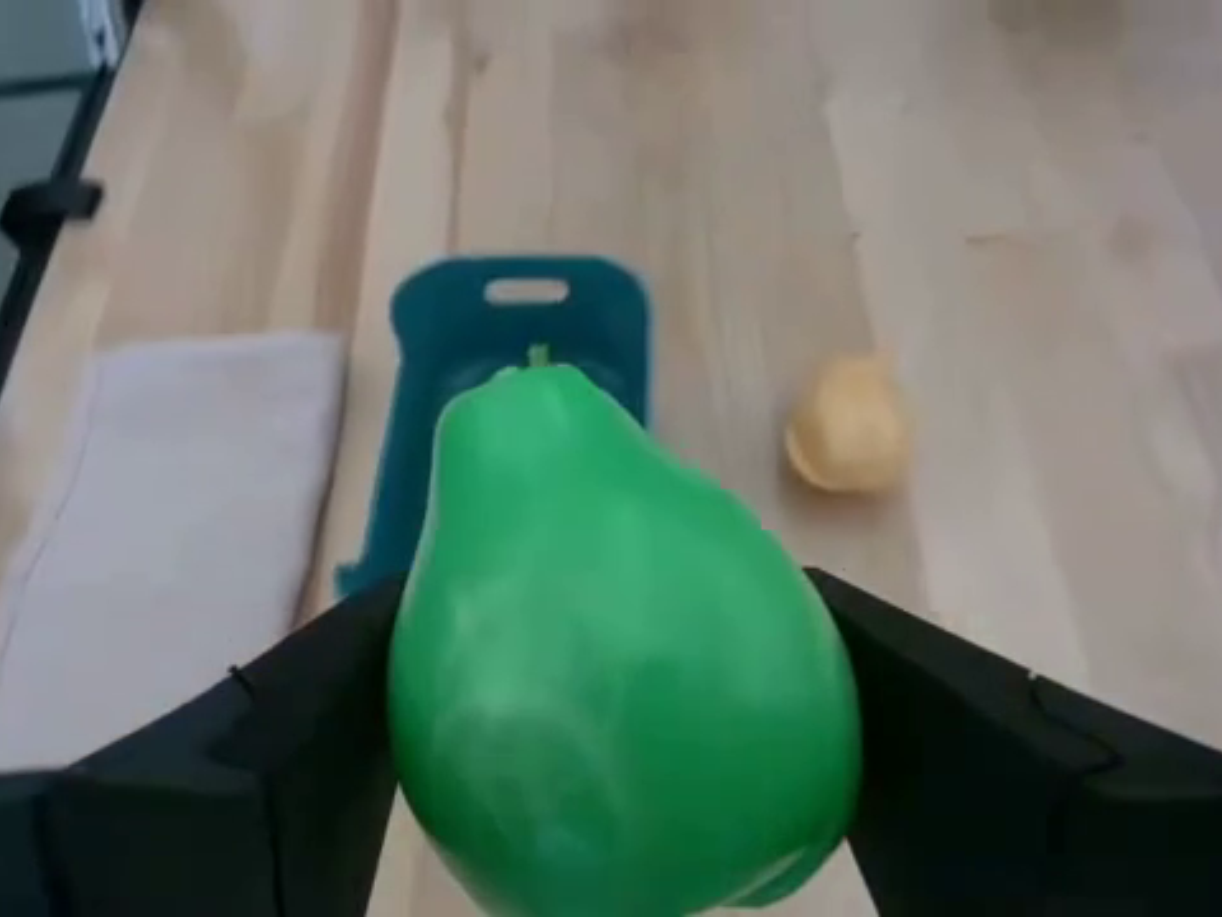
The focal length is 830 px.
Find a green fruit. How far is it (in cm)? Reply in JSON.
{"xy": [622, 691], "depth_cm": 6.9}
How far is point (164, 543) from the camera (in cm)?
34.1
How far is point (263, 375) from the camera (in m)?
0.366
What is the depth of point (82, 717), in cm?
31.1
